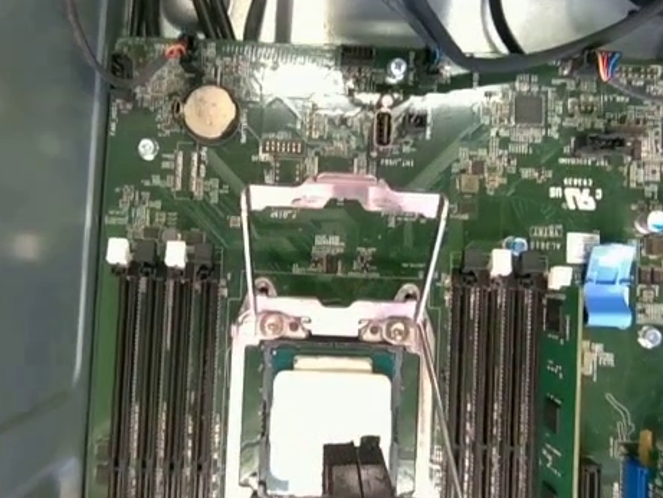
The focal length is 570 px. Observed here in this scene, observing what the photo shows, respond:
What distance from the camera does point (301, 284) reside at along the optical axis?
21.7 cm

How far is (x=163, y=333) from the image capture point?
212 millimetres

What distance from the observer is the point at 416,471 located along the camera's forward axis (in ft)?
0.702

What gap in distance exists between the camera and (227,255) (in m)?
0.216

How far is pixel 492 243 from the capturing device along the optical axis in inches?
8.61

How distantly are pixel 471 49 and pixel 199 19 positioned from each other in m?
0.113

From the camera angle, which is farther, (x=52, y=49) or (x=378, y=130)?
(x=378, y=130)

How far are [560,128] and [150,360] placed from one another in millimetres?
179

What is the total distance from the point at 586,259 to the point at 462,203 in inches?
2.05

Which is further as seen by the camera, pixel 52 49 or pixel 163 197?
pixel 163 197

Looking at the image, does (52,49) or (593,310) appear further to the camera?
(593,310)

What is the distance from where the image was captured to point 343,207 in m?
0.212

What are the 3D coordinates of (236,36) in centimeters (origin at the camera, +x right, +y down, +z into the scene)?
(-4.0, -8.9, 23.5)

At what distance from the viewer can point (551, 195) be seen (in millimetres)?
220

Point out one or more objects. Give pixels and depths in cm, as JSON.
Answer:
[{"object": "silver cpu cover", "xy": [245, 415], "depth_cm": 21.2}]

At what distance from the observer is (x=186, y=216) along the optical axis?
0.709 feet

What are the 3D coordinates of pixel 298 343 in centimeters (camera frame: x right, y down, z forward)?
(-1.2, 3.4, 21.1)

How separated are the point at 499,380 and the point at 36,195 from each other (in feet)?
0.562
